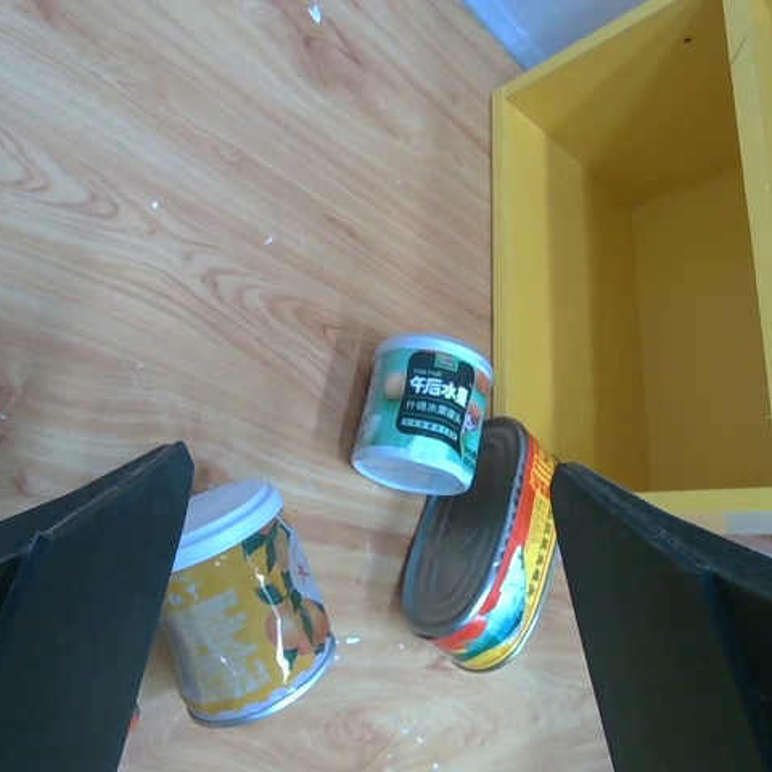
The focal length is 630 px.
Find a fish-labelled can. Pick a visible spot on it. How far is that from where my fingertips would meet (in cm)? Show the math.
Where the fingertips would meet: pixel (368, 470), depth: about 14.9 cm
Fish-labelled can: pixel (245, 623), depth: about 22.5 cm
Forward = object depth - fingertip depth = 22.5 - 14.9 = 7.6 cm
Right of the fingertips: about -4.5 cm
Down from the fingertips: about 6.5 cm
Distance = sqrt(forward^2 + right^2 + down^2) = sqrt(7.6^2 + (-4.5)^2 + 6.5^2) = 11.0 cm
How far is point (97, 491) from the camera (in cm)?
11.0
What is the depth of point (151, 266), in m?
0.289
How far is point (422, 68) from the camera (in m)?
0.460
